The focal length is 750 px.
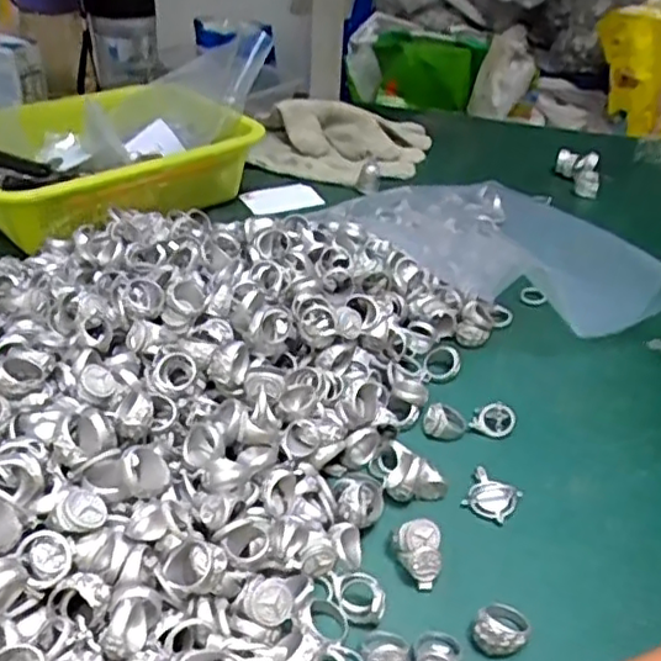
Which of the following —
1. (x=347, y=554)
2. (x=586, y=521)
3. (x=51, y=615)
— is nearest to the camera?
(x=51, y=615)

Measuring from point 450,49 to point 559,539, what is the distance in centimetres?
177.6

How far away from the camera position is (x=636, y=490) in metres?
0.435

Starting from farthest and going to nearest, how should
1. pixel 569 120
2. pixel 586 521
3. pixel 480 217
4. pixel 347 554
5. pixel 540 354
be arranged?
pixel 569 120 → pixel 480 217 → pixel 540 354 → pixel 586 521 → pixel 347 554

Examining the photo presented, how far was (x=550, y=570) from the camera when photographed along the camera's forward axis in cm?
38.6

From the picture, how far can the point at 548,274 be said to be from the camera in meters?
0.643

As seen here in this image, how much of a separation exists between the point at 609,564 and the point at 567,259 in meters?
0.308

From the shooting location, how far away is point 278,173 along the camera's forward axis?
82.8cm

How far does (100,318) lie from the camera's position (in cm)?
43.8

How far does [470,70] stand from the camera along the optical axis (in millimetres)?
1912

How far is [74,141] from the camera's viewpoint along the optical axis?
0.748 meters

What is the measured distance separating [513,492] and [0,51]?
2.282ft

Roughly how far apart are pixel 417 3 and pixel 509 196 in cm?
186.6

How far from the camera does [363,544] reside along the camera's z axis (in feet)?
1.303

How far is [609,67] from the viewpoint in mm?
1894

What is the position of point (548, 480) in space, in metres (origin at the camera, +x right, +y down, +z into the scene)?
(0.129, 0.089, 0.441)

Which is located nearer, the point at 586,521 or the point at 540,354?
the point at 586,521

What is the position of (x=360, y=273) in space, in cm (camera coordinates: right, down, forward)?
(2.1, -4.0, 52.0)

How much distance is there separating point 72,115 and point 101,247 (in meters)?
0.300

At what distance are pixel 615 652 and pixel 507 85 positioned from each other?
175.4 cm

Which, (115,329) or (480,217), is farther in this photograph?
(480,217)

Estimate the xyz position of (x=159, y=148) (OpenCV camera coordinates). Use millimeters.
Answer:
(-166, -176, 733)

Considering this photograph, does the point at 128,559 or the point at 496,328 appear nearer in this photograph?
the point at 128,559
